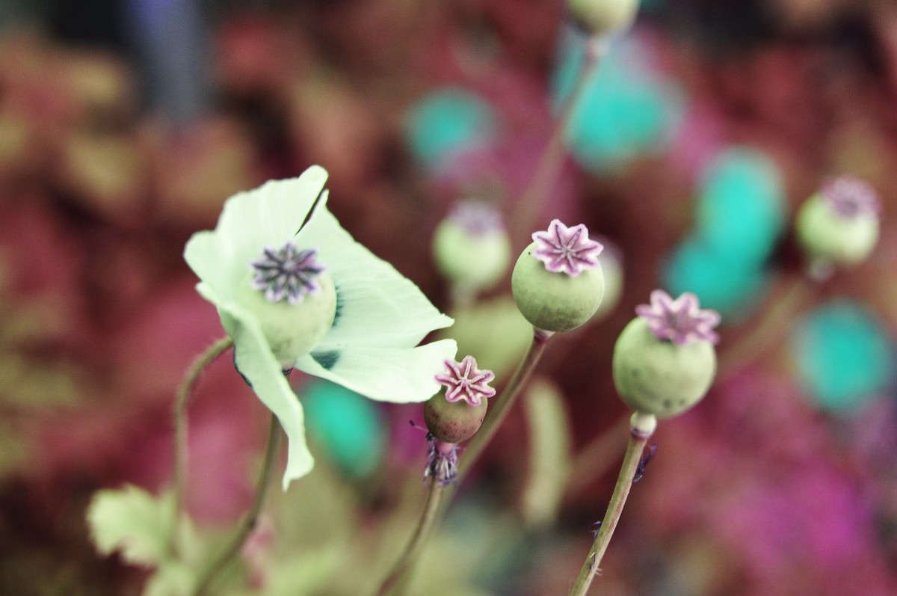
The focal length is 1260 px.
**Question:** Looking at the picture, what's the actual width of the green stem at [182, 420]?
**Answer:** Roughly 0.003 m

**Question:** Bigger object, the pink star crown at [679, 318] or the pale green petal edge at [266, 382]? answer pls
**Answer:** The pale green petal edge

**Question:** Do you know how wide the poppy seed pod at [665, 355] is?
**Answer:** Roughly 0.026 m

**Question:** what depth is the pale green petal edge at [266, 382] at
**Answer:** Roughly 0.298 m

